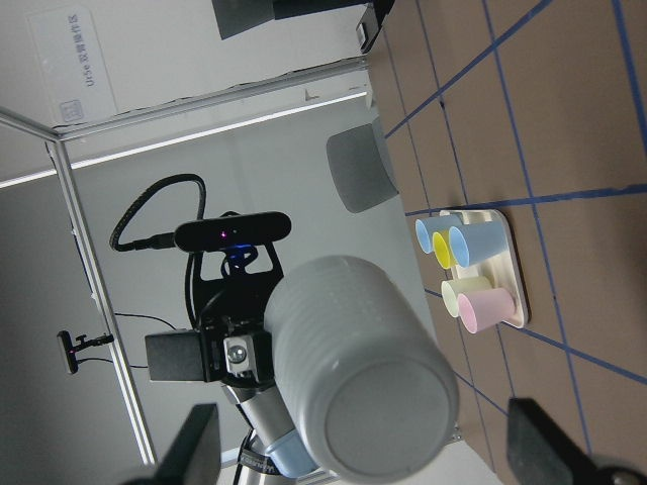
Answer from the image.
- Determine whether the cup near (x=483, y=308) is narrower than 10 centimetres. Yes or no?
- yes
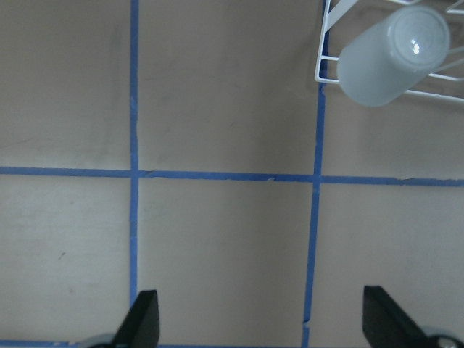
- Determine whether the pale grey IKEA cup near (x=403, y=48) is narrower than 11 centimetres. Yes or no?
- yes
